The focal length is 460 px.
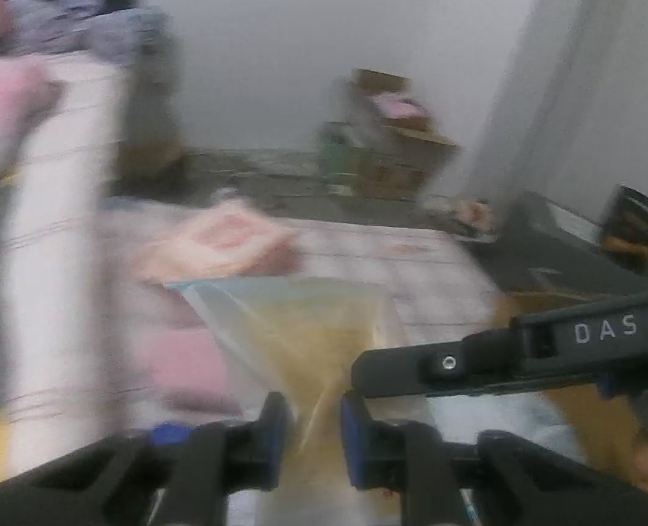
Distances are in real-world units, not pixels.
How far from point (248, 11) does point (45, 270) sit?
5.256 ft

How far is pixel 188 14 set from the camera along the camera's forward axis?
1554 millimetres

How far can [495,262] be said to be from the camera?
143.9cm

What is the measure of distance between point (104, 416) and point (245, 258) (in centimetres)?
24.7

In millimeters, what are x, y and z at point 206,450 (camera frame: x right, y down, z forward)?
(-24, 38, 85)

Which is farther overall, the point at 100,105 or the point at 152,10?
the point at 152,10

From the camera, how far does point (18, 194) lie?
1.670ft

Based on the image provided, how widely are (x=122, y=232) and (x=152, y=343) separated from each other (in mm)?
195

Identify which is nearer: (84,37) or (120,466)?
(120,466)

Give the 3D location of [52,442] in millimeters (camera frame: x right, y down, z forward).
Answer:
(-187, 121, 256)

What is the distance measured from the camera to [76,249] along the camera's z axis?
0.422m

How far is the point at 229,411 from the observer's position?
390 mm

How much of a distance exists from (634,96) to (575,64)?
30.6 centimetres

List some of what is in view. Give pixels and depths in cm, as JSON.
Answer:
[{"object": "patterned bed", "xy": [405, 259], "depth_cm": 70.1}]

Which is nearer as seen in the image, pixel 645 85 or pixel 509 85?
pixel 645 85

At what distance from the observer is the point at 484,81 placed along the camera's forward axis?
160.2 cm

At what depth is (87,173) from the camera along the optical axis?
0.566m

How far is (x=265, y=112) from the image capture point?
6.240 feet
